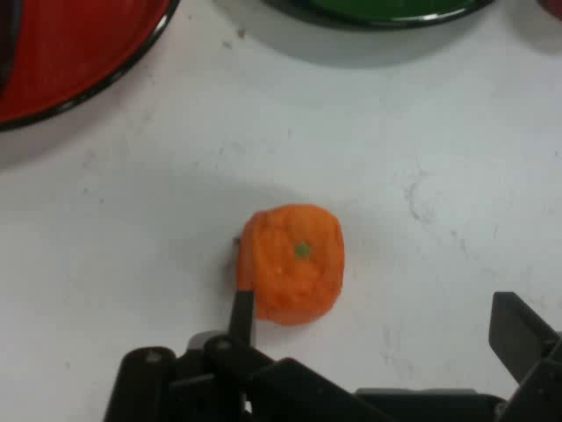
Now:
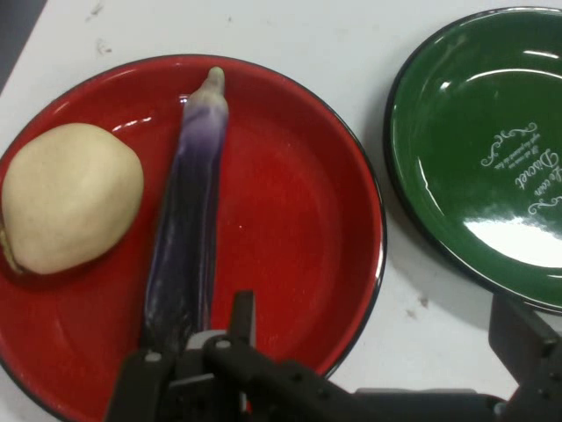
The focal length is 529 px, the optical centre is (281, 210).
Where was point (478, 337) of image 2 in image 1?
[289, 65]
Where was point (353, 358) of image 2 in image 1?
[164, 85]
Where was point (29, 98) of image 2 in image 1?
out of view
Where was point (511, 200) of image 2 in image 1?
out of view
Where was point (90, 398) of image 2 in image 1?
out of view
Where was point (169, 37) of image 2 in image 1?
out of view
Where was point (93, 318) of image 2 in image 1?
out of view
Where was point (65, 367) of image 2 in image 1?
out of view
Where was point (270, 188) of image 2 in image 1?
out of view
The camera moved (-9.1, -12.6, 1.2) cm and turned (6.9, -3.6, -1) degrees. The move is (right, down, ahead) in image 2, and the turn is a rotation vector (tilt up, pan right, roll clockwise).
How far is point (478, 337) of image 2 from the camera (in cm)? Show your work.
In image 1: (289, 65)
Lens distortion: small
With the camera's turn undone = (289, 65) rotated by (-6.9, 3.6, 1) degrees = (324, 132)
Parallax in y = 132 − 337 = -205 px
Pixels from centre = 132 − 210 = -78 px
Depth = (focal length × move down − pixels from centre × move ahead) / parallax = (529 × (-12.6) − (-78) × 1.2) / (-205) = (-6665.4 − (-93.6)) / (-205) = -6571.8 / (-205) = 32.1 cm
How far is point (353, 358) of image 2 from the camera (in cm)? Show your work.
In image 1: (164, 85)
Lens distortion: small
With the camera's turn undone = (164, 85) rotated by (-6.9, 3.6, 1) degrees = (202, 150)
Parallax in y = 150 − 358 = -208 px
Pixels from centre = 150 − 210 = -60 px
Depth = (focal length × move down − pixels from centre × move ahead) / parallax = (529 × (-12.6) − (-60) × 1.2) / (-208) = (-6665.4 − (-72)) / (-208) = -6593.4 / (-208) = 31.7 cm
